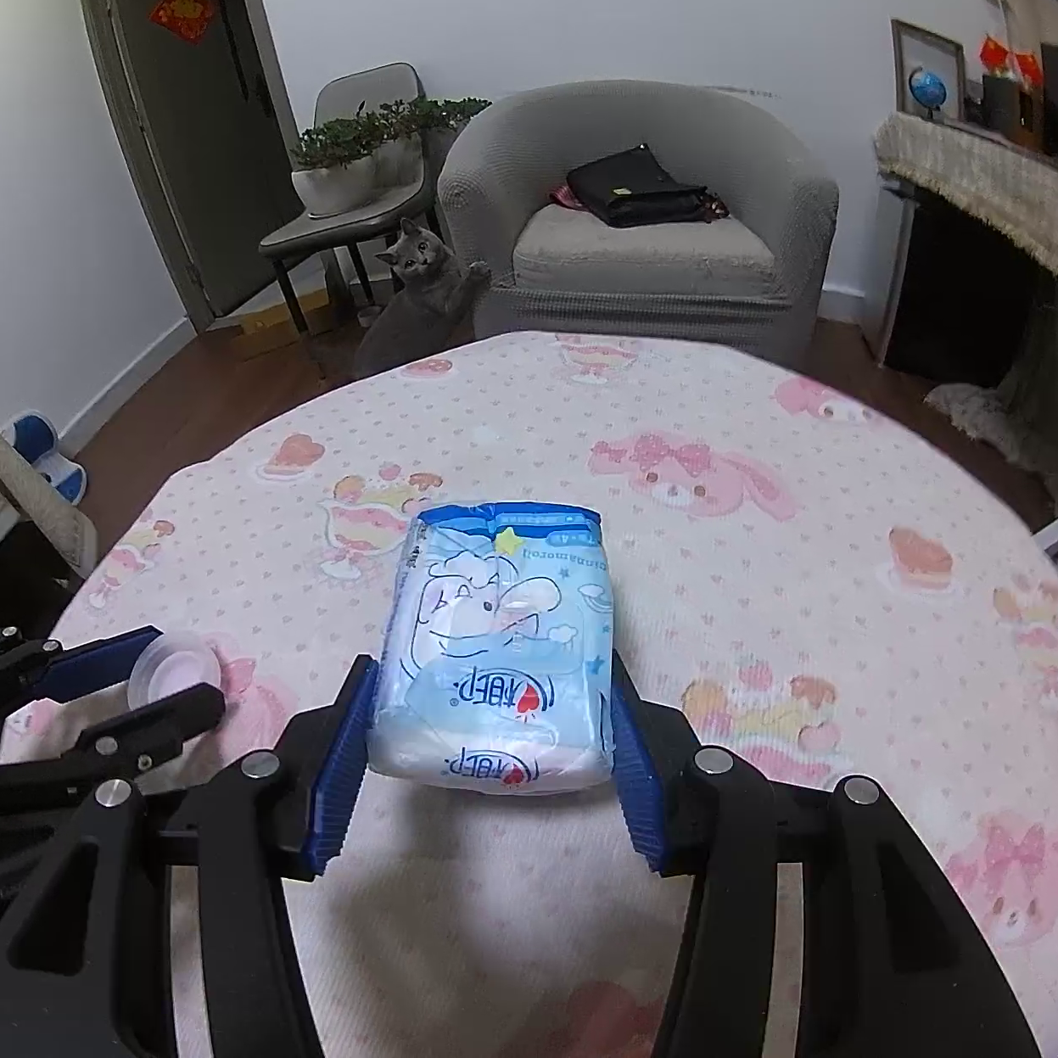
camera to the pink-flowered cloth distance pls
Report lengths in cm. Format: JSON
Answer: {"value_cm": 14.8}
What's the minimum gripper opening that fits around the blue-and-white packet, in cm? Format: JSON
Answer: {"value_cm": 5.1}
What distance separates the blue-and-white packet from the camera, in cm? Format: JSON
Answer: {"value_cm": 10.6}
